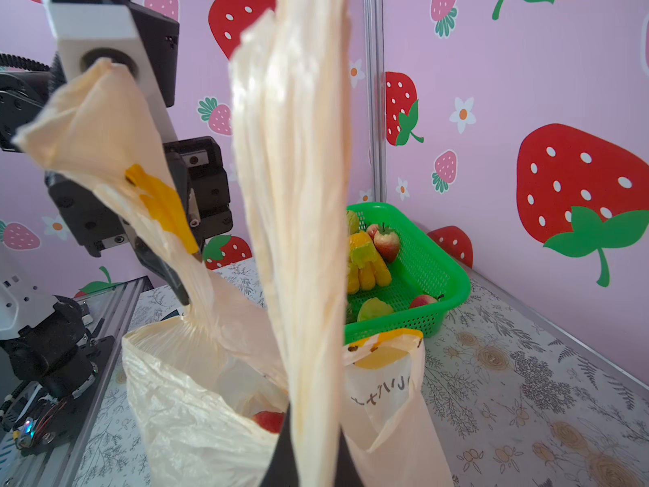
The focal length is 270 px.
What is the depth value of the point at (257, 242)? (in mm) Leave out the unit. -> 70
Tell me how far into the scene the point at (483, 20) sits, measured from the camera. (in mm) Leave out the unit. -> 455
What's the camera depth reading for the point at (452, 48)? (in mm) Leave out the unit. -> 522
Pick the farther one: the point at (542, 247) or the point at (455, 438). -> point at (542, 247)
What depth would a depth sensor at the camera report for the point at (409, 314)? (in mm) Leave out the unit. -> 385
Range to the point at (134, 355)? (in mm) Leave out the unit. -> 162
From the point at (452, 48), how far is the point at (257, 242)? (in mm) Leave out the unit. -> 626
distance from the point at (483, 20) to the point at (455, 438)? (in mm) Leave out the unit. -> 587
